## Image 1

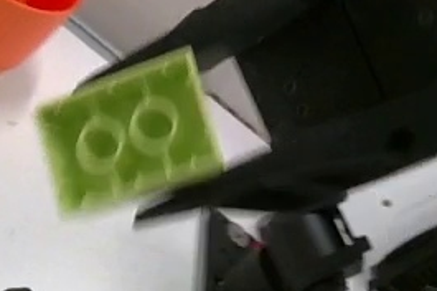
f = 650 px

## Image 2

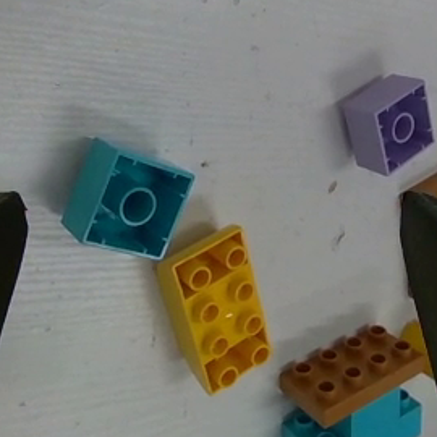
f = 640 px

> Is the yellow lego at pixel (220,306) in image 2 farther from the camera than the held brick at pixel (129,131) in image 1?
yes
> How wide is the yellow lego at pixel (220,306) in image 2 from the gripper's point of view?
1.4 in
